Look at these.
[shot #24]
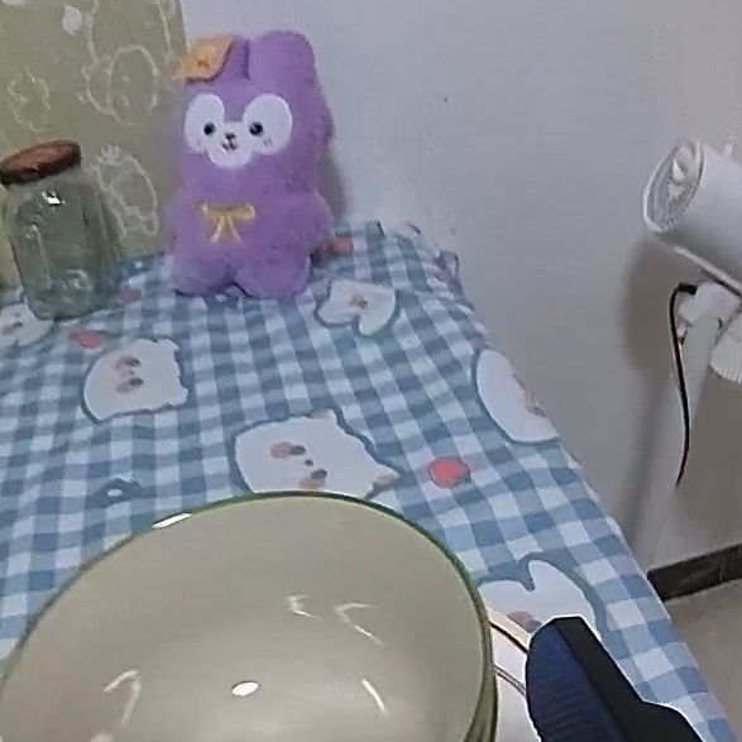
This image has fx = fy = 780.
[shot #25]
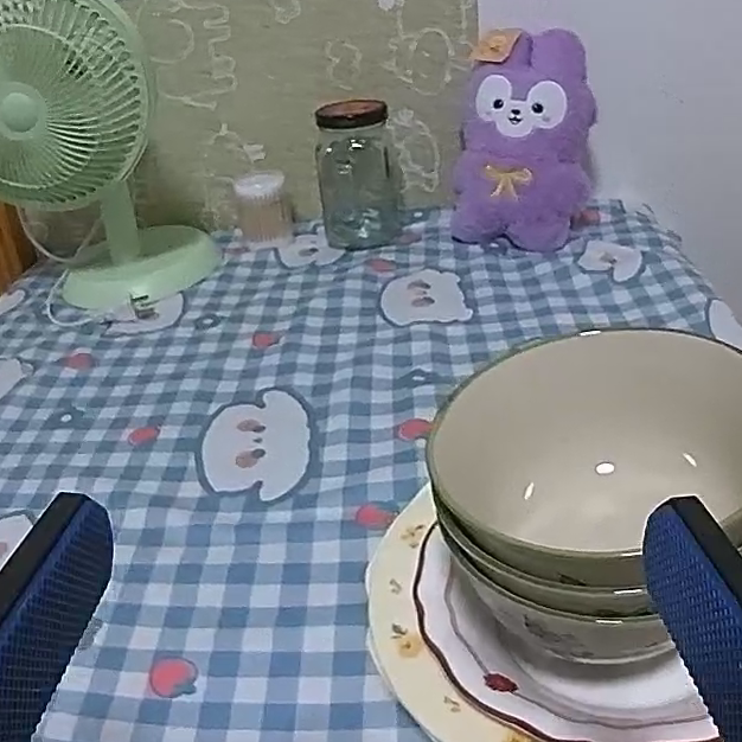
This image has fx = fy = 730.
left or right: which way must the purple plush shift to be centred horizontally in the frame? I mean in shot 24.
Right
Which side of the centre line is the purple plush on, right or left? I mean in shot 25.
Right
